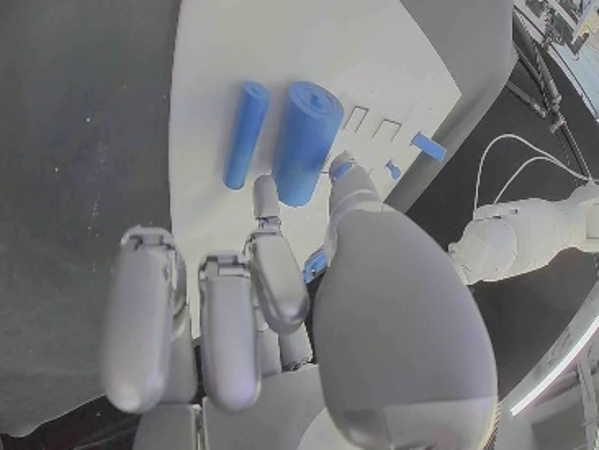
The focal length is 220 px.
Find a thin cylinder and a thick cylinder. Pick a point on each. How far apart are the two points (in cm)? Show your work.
Thin cylinder: pixel (246, 136), depth ≈ 10.6 cm
Thick cylinder: pixel (310, 141), depth ≈ 11.2 cm
Offset in the image plane ≈ 3.2 cm
Depth offset = 11.2 − 10.6 = 0.6 cm
Distance = √(offset in the image plane² + depth offset²) = √(3.2² + 0.6²) = 3.3 cm
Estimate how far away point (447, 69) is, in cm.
21.0
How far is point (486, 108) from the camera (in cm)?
53.0
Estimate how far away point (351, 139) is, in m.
0.173
